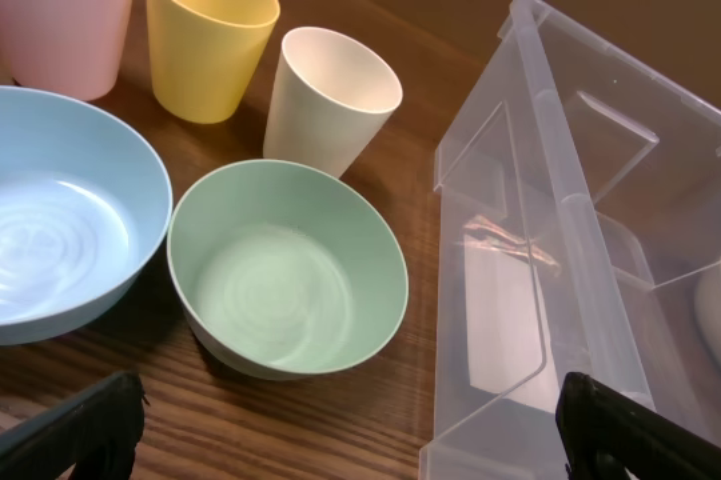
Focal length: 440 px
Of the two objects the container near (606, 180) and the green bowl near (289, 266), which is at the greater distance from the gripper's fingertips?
the container
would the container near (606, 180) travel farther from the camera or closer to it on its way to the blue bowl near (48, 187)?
closer
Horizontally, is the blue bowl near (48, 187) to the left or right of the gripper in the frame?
left
